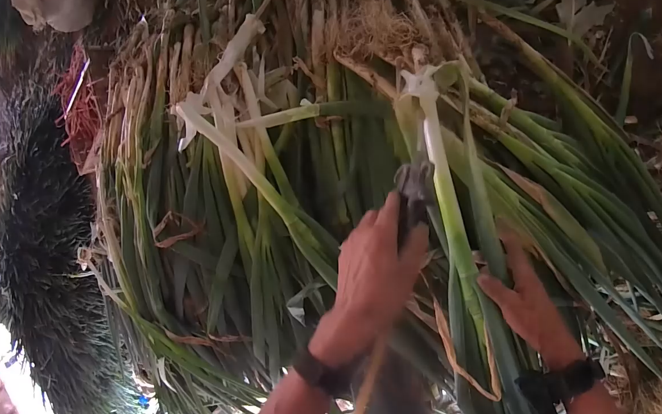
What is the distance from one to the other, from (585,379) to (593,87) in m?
0.85

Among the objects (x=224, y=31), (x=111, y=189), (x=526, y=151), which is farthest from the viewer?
(x=111, y=189)

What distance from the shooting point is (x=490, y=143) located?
543 mm

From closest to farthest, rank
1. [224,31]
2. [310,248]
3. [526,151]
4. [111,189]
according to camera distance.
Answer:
[526,151] < [310,248] < [224,31] < [111,189]

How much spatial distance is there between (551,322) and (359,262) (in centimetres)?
22.8

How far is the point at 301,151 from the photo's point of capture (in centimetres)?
66.9

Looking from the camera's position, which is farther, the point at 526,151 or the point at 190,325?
the point at 190,325

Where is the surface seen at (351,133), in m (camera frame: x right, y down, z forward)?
(0.033, -0.129, 0.610)

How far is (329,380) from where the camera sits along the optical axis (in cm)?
30.1

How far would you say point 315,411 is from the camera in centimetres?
29.6

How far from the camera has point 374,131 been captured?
59.9 centimetres

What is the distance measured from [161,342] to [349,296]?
648mm

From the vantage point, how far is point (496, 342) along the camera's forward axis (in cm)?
36.8

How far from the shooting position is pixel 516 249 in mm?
367

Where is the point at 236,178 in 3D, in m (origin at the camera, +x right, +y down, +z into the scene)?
(-0.182, -0.057, 0.655)

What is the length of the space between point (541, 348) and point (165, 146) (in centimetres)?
77.5

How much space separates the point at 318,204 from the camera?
0.66m

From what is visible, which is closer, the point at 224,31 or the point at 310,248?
the point at 310,248

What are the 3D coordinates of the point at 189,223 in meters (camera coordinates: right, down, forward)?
(-0.291, 0.024, 0.674)

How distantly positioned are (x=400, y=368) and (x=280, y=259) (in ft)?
1.15

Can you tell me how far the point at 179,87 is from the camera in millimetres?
653

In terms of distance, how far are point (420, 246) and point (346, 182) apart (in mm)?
284

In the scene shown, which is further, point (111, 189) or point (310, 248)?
point (111, 189)
